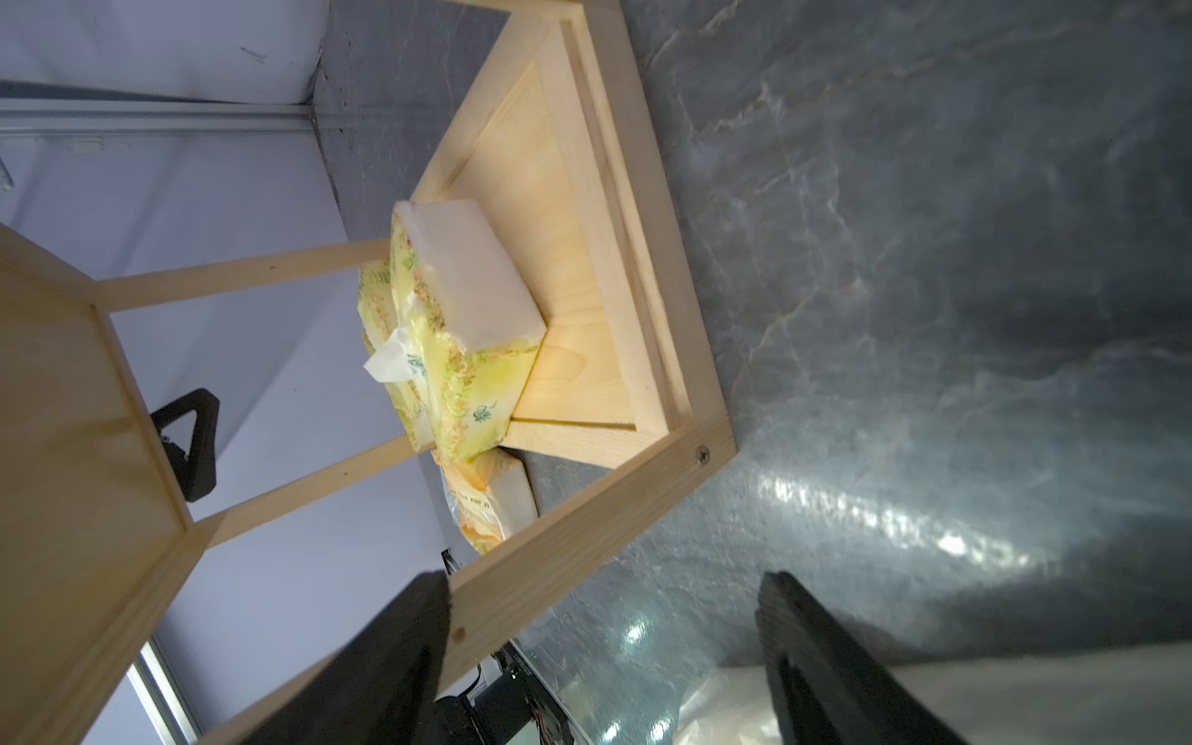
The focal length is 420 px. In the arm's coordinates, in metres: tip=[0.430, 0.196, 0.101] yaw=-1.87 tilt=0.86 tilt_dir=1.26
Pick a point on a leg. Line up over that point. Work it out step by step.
Leg: at (581, 536)
Where the gripper would land: (792, 441)
Error right in the image ~ -0.026 m
Error up in the image ~ -0.012 m
Image right, in the arm's axes = (cos(yaw), sin(yaw)) = (cos(-1.87), sin(-1.87)) = (-0.295, -0.956)
Image up, in the arm's axes = (-sin(yaw), cos(yaw)) = (0.956, -0.295)
Move = error right * image right + error up * image up = -0.026 * (-0.295, -0.956) + (-0.012) * (0.956, -0.295) = (-0.004, 0.028) m
New position = tip + move = (0.430, 0.196) + (-0.004, 0.028) = (0.426, 0.224) m
Length of the move = sqrt((-0.004)**2 + 0.028**2) = 0.028 m
Lined up before moving (within 0.02 m)? 0.028 >= 0.02, so no
